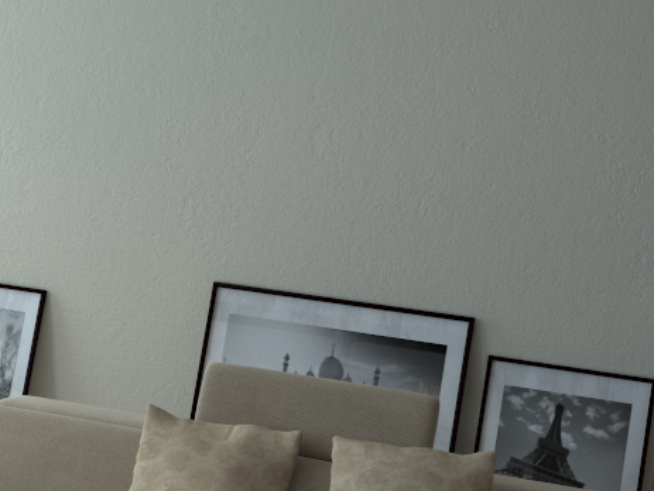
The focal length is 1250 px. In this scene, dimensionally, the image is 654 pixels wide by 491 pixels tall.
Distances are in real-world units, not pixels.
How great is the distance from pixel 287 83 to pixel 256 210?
1.90 feet

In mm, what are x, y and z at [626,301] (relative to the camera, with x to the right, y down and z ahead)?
(1249, 236, 5307)

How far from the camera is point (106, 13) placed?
19.0 ft

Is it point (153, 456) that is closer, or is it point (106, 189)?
point (153, 456)

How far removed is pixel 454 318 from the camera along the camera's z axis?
5428mm

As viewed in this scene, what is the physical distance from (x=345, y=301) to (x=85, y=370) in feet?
4.22

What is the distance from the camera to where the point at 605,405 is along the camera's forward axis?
5.28 m

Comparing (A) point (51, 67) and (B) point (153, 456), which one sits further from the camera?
(A) point (51, 67)

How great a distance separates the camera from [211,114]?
5.69 metres

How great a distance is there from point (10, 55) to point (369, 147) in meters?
1.77

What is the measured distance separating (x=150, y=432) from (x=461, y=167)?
2089 mm

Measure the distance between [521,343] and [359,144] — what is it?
112cm

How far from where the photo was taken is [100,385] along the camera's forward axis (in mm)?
5782

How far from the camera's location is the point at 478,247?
17.8 ft

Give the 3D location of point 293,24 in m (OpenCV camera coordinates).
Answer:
(-0.15, -0.98, 5.62)

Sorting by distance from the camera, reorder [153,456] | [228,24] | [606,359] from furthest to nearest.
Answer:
[228,24], [606,359], [153,456]

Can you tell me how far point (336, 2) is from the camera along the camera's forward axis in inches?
220

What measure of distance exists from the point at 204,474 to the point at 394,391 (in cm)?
68

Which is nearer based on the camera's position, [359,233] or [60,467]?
[60,467]

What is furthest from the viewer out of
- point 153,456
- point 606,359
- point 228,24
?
point 228,24

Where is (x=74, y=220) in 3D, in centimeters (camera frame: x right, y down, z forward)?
(-118, -12, 582)

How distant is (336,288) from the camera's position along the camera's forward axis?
18.2ft

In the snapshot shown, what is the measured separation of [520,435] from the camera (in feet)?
17.4
